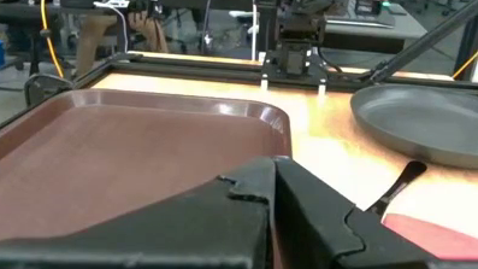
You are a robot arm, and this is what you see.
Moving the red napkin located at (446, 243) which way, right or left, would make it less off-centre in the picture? left
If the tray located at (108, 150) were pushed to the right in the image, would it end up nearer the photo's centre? yes
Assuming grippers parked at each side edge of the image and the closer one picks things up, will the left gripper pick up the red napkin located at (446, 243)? no
